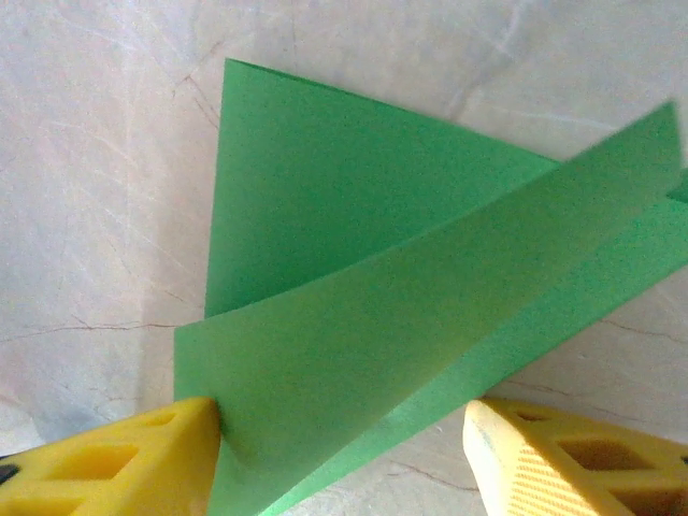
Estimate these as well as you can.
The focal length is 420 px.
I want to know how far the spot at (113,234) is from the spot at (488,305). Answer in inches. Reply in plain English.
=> Measured point to point, the spot at (113,234) and the spot at (488,305) are 3.9 in apart.
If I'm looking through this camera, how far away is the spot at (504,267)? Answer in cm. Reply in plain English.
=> Seen from the camera, the spot at (504,267) lies at a depth of 6.6 cm.
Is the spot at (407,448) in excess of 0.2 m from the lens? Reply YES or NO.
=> NO
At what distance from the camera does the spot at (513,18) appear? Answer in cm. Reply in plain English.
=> Looking through the camera, the spot at (513,18) is about 6.2 cm away.
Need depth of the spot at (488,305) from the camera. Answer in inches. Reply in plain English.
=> The spot at (488,305) sits 2.7 in from the camera.
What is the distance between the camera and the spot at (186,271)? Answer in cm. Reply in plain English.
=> The spot at (186,271) sits 10.9 cm from the camera.
